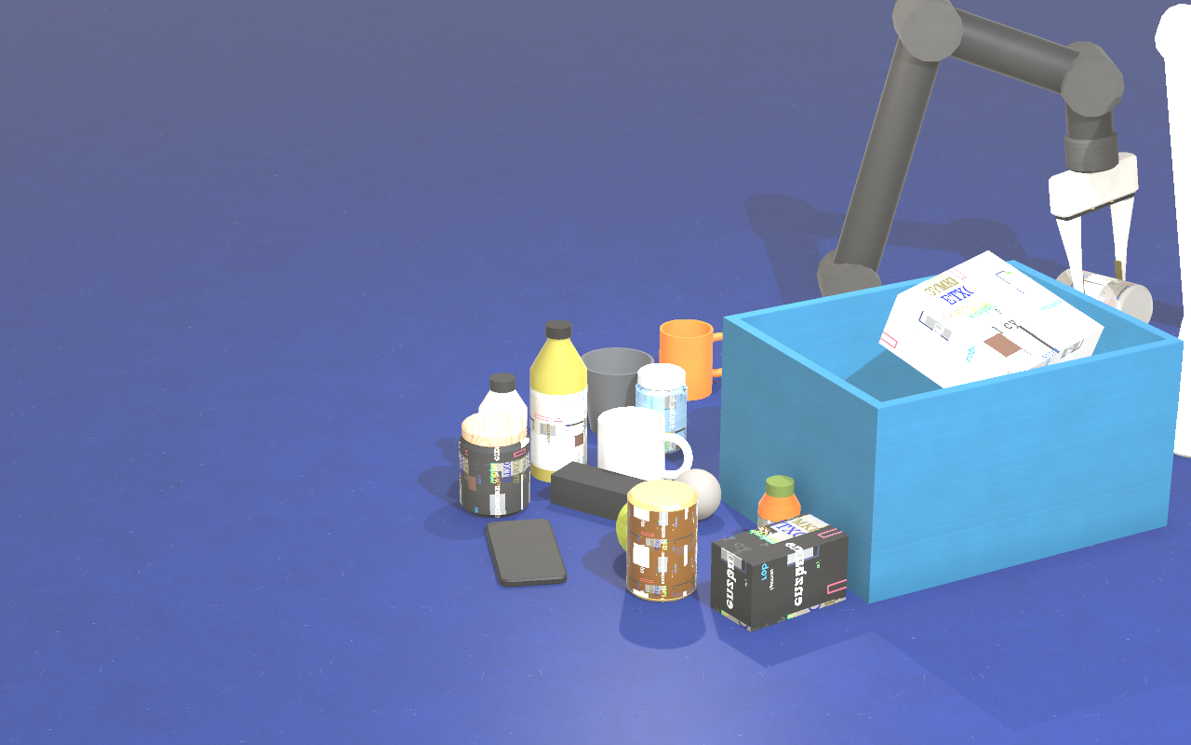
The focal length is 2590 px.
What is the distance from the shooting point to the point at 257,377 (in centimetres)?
328.1

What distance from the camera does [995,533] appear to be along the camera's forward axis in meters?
2.756

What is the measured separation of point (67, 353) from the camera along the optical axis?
3.357 meters

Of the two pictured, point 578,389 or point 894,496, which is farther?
point 578,389

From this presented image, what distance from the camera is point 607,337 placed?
134.47 inches

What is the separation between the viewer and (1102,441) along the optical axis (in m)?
2.789

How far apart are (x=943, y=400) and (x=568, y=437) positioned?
49.5 centimetres

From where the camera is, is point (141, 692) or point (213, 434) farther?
point (213, 434)

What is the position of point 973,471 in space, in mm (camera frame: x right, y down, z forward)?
(396, 104, 2712)

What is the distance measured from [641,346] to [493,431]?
556 millimetres

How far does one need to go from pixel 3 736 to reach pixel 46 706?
64mm

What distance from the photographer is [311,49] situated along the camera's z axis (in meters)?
4.781

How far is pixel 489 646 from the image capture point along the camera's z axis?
8.565 ft

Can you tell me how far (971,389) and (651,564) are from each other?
0.377m

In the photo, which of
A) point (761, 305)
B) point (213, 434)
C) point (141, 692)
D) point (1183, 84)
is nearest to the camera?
point (141, 692)

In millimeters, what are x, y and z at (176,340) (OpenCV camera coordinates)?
(-550, -42, 3401)

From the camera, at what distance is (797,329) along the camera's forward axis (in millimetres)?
2903

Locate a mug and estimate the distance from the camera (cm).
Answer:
[637, 443], 292.3 cm
